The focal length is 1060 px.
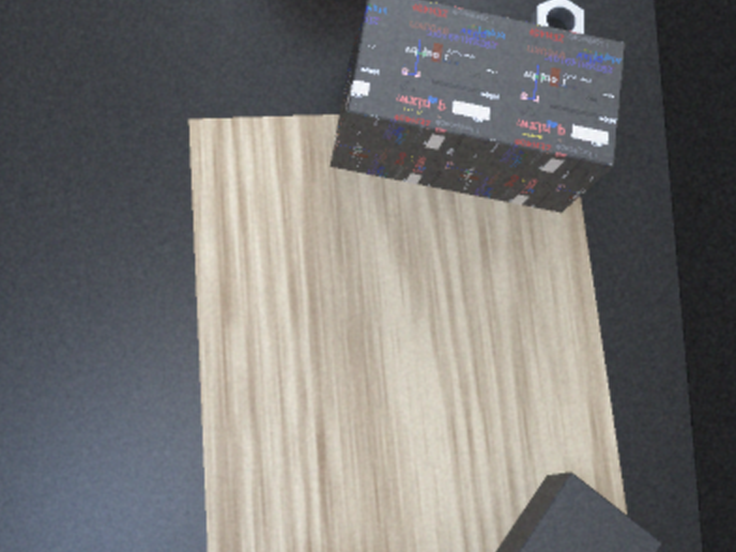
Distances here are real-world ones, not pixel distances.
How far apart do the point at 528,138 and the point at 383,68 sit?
0.240ft

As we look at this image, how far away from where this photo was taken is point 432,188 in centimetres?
55.2

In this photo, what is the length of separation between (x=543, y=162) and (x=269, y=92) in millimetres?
152

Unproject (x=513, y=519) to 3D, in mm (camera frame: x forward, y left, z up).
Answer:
(519, -70, -117)

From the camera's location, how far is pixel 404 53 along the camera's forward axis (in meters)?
0.481

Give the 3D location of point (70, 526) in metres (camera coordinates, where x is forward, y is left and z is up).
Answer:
(0.491, 0.136, -0.114)

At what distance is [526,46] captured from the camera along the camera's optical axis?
0.491 meters

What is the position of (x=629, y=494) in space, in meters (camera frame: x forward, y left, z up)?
(0.530, -0.129, -0.107)

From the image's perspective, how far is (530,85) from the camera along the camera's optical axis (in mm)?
486

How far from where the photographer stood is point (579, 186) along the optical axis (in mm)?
516

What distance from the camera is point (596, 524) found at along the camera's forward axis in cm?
48.5

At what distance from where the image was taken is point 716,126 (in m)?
1.246

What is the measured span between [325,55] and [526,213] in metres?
0.136

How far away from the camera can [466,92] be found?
1.579 ft

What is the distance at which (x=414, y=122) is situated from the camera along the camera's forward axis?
474 mm
